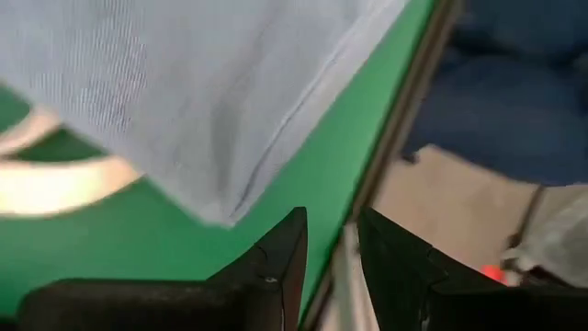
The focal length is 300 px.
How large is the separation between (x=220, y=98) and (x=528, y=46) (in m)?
0.591

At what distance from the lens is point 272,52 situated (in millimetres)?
170

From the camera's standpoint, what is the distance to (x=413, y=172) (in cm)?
132.8

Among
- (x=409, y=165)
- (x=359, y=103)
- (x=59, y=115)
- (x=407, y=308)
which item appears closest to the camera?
(x=407, y=308)

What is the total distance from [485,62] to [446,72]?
8.8cm

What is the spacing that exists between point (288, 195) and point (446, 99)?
1.226 feet

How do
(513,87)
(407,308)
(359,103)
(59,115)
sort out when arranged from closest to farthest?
(407,308) < (59,115) < (359,103) < (513,87)

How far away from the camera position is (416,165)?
1327mm

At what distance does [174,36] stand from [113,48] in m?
0.029

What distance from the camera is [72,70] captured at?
0.457 ft

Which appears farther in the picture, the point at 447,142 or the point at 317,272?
the point at 447,142

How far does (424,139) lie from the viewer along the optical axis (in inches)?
19.35

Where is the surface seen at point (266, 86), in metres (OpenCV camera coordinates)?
(-0.017, -0.047, 0.172)

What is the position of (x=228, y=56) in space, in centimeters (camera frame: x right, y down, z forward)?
(-3.7, -6.2, 16.3)

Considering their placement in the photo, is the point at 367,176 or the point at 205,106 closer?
the point at 205,106

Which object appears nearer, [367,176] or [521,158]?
[367,176]

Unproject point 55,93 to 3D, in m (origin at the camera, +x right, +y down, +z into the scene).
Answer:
(-0.113, -0.035, 0.138)

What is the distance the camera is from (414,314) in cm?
6.1

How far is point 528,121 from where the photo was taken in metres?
0.480

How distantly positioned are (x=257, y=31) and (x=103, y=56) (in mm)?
79

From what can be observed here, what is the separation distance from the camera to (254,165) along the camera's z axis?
176 mm

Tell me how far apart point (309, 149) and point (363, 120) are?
0.154 ft

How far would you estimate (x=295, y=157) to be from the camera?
20.6cm
